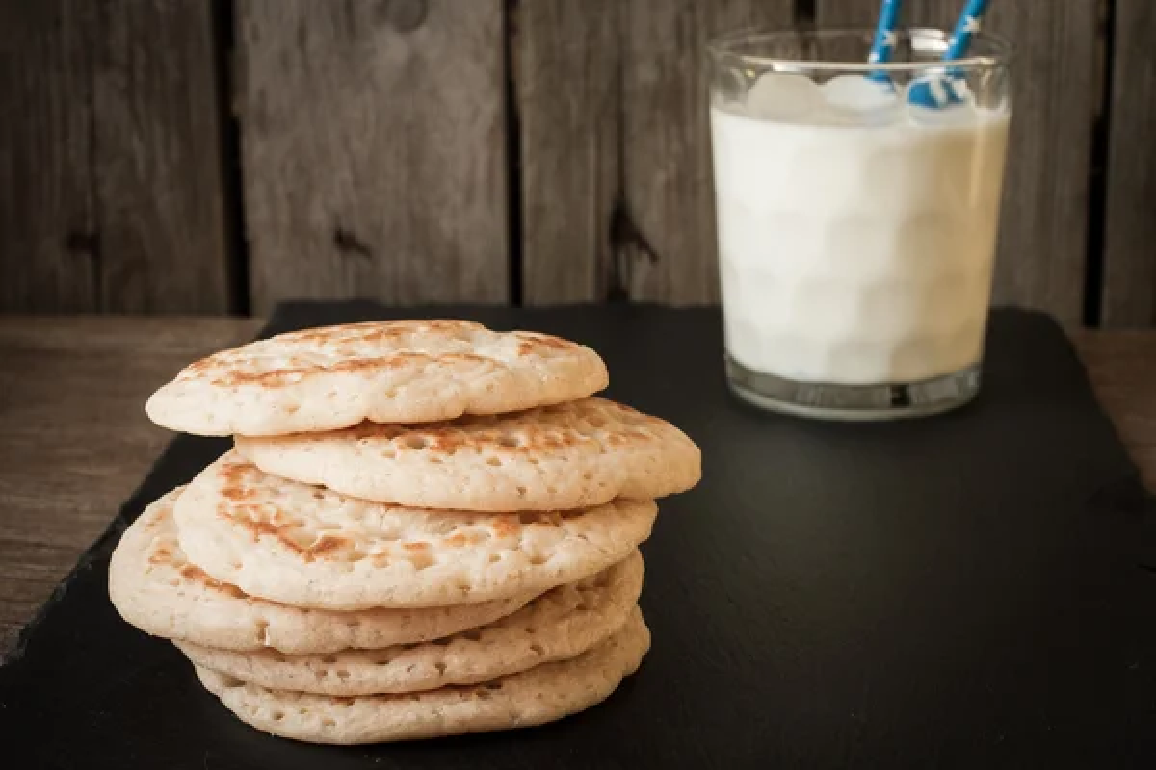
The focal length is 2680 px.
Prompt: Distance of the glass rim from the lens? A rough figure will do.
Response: 69 cm

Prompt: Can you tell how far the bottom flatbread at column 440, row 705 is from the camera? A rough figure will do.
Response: 53 cm

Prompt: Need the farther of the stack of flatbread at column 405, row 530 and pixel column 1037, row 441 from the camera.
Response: pixel column 1037, row 441

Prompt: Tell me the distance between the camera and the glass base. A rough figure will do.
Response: 72 cm

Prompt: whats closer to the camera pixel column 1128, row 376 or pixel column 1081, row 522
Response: pixel column 1081, row 522

